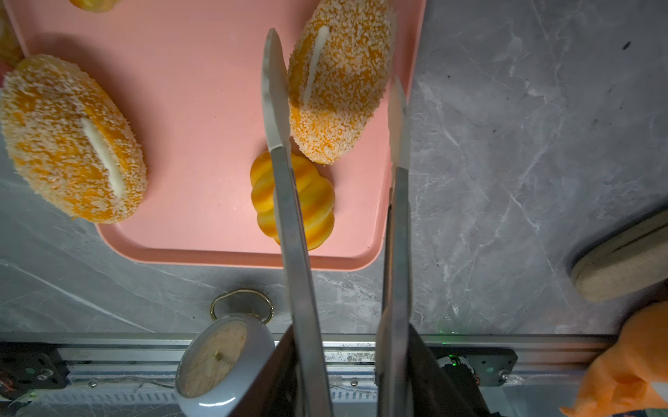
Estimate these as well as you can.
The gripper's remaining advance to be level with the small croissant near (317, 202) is 10.4 centimetres.
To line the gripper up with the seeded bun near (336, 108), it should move 0.6 centimetres to the left and 7.1 centimetres up.
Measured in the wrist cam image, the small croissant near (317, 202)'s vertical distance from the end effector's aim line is 0.4 centimetres up.
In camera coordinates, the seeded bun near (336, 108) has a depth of 14.3 centimetres.
